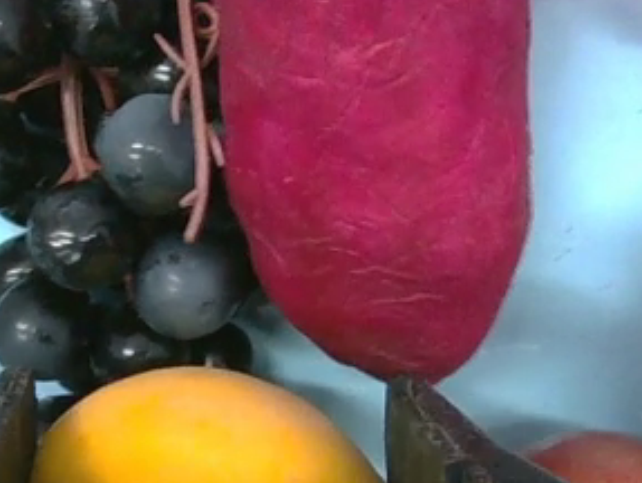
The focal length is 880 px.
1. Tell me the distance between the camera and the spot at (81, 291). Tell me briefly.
Depth: 5.6 inches.
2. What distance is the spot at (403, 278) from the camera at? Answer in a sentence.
The camera is 5.0 inches from the spot at (403, 278).
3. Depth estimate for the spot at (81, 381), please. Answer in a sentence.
I'd say 5.9 inches.
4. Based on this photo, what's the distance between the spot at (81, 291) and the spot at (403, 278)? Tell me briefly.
Just about 2.1 inches.
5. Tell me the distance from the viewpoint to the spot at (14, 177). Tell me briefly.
Maybe 5.6 inches.
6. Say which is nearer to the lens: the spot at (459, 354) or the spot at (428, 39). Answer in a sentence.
The closer one is the spot at (428, 39).
